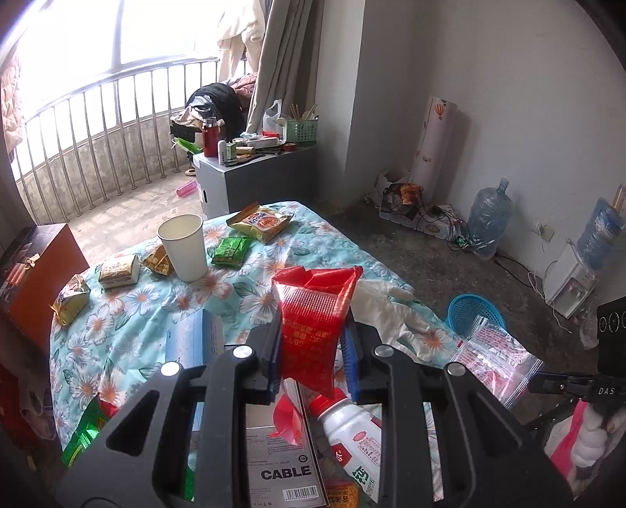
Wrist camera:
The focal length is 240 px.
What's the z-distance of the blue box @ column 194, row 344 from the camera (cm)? 20.2 centimetres or so.
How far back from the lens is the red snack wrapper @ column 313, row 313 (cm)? The camera is 10.0 centimetres from the red snack wrapper @ column 313, row 313.
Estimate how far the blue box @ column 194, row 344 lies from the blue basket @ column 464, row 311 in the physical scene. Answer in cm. Roughly 88.4 centimetres.
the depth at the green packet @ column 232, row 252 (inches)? Roughly 14.6 inches from the viewpoint.
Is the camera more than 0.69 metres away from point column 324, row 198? yes
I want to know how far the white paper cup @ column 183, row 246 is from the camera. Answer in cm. The camera is 29.2 centimetres from the white paper cup @ column 183, row 246.
